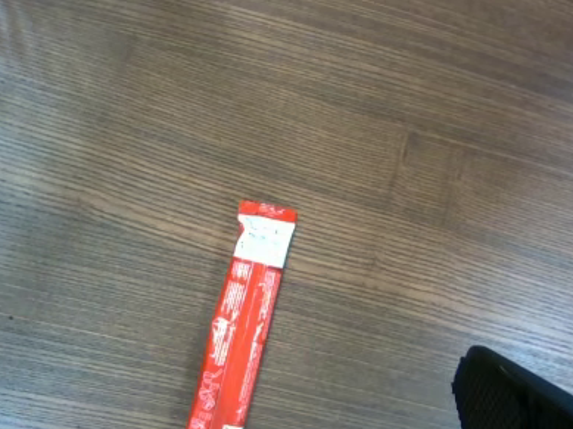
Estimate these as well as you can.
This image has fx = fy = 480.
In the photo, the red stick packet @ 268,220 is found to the right of the gripper.
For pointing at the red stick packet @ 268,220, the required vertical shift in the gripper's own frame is down.
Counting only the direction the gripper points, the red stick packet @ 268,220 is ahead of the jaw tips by 154 millimeters.
